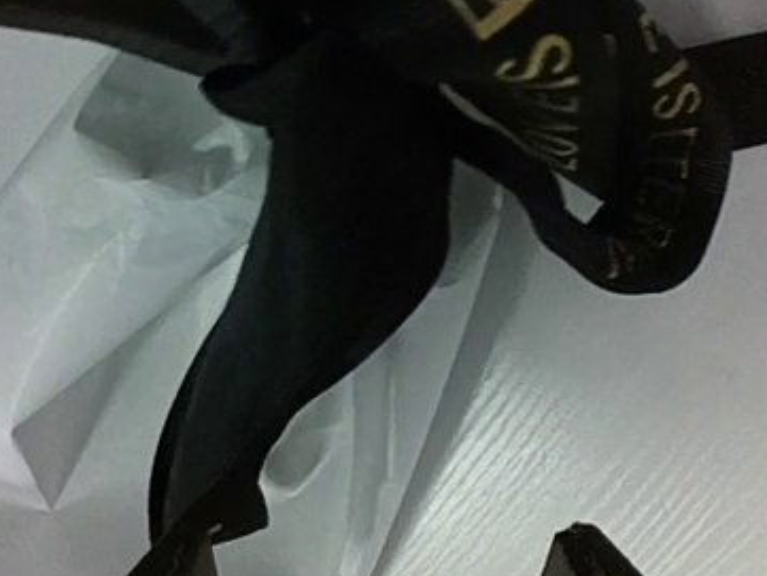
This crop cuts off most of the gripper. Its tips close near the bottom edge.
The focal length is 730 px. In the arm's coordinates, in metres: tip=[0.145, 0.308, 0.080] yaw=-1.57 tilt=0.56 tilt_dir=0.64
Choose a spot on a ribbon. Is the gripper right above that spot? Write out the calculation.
Ribbon: at (566, 26)
Where the gripper would land: (508, 395)
Gap right in the picture: about 0.021 m
Gap up in the picture: about 0.074 m
Picture right, in the arm's axes = (cos(yaw), sin(yaw)) = (cos(-1.57), sin(-1.57)) = (0.001, -1.000)
Picture up, in the arm's axes = (-sin(yaw), cos(yaw)) = (1.000, 0.001)
Move = gap right * picture right + gap up * picture up = 0.021 * (0.001, -1.000) + 0.074 * (1.000, 0.001) = (0.074, -0.021) m
New position = tip + move = (0.145, 0.308) + (0.074, -0.021) = (0.219, 0.287) m
Distance to move = sqrt(0.074^2 + (-0.021)^2) = 0.077 m
Lined up (within 0.02 m)? 0.077 >= 0.02, so no
